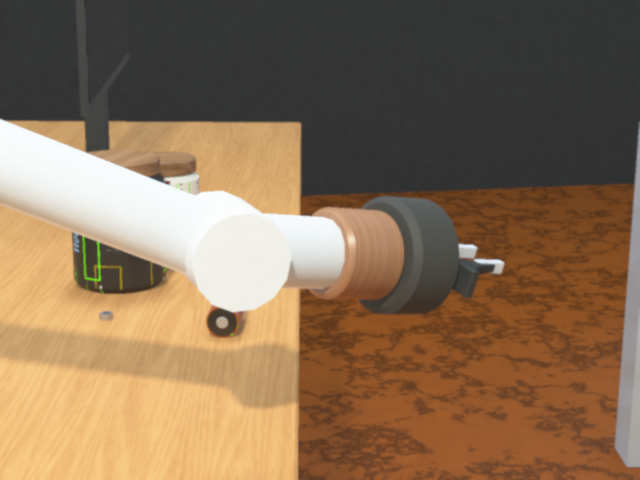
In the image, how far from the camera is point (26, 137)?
0.63 m

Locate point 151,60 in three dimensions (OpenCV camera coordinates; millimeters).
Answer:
(-652, -695, 4475)

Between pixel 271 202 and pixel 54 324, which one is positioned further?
pixel 271 202

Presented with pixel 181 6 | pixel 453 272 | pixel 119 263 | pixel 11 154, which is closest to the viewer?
pixel 11 154

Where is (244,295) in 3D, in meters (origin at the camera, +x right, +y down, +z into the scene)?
(-0.042, 0.031, 0.645)

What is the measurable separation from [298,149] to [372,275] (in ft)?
3.41

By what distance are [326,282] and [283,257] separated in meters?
0.06

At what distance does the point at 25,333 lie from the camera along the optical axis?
90.3 centimetres

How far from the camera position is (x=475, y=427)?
247.0 centimetres

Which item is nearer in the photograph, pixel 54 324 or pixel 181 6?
pixel 54 324

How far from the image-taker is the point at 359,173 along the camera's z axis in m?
4.76

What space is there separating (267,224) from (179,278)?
1.411 feet

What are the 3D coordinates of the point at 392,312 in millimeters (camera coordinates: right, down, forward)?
(46, 46, 730)

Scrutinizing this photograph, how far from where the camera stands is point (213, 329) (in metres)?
0.89

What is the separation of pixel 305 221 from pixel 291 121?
3.99 meters

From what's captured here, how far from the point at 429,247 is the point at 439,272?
1.8 cm

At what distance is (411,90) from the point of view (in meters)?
4.72

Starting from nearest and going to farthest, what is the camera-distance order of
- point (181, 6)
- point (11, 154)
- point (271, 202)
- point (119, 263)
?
point (11, 154) → point (119, 263) → point (271, 202) → point (181, 6)

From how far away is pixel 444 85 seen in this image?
4.75 metres

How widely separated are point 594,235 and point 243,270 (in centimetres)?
363.3

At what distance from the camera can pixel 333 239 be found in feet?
2.26

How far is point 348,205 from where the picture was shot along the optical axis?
457.1 centimetres

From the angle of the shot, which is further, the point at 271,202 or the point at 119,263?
the point at 271,202
